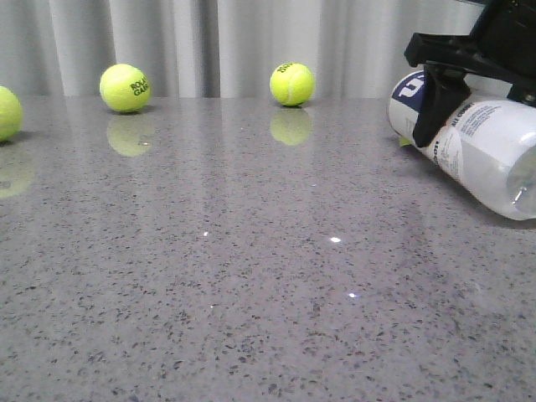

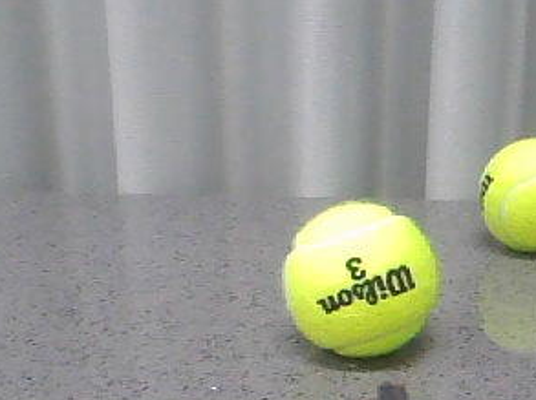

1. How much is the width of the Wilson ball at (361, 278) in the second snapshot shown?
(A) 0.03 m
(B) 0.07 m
B
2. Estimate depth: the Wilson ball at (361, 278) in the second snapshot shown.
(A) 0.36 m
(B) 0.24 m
A
